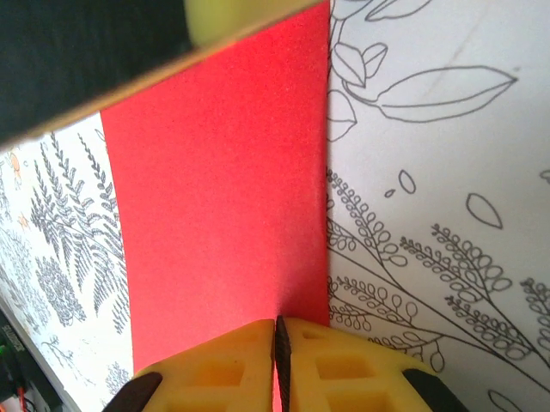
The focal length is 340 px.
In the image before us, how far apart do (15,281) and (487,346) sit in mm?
357

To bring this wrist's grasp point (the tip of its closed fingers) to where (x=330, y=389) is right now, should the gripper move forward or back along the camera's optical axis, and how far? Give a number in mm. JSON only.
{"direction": "back", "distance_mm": 36}

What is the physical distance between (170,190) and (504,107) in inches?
3.53

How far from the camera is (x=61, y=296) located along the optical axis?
0.710 feet

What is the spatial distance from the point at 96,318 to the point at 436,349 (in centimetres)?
18.1

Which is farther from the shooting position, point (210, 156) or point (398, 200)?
point (210, 156)

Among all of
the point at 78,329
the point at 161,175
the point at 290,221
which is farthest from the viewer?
the point at 78,329

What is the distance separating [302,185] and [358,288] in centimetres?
2.6

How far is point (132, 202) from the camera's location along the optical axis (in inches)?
4.90

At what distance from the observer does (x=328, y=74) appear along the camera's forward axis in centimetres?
6.5

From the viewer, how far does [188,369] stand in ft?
0.21

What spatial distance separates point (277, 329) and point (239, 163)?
0.143ft

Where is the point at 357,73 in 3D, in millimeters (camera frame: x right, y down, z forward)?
(15, -25, 62)

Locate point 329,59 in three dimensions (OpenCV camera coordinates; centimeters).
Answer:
(1.0, -2.8, 6.4)

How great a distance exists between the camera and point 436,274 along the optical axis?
0.06 m

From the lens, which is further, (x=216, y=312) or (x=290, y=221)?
(x=216, y=312)

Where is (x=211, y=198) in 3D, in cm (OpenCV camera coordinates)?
(-1.9, -0.2, 9.6)

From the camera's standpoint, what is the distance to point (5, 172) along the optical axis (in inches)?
8.65

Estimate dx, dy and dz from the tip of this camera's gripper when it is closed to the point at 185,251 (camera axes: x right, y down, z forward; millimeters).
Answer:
(-32, -20, 18)

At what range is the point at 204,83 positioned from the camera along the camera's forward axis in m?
0.08

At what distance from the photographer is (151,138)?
106 millimetres

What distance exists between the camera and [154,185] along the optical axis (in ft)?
0.37

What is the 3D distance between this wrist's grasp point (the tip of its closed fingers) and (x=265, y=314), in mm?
7

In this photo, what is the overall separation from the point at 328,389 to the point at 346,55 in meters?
0.06

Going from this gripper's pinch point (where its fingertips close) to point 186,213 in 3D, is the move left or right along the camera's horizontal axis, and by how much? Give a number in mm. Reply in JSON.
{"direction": "left", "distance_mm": 30}

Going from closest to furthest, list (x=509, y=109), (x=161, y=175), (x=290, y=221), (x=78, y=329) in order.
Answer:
(x=509, y=109) < (x=290, y=221) < (x=161, y=175) < (x=78, y=329)

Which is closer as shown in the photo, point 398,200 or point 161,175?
point 398,200
